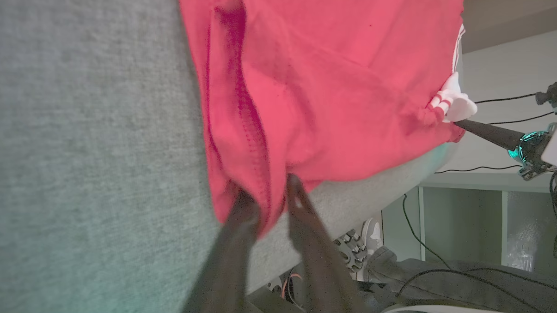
the spot at 43,233 camera range: 62 millimetres.
direct distance the spot at 103,145–the spot at 83,75: 23 millimetres.
range the spot at 35,177 to the spot at 105,15: 55 millimetres.
camera range to the spot at 103,145: 72 millimetres.
the spot at 43,233–the spot at 157,173 distance: 37 millimetres.
depth to the spot at 157,173: 85 millimetres.
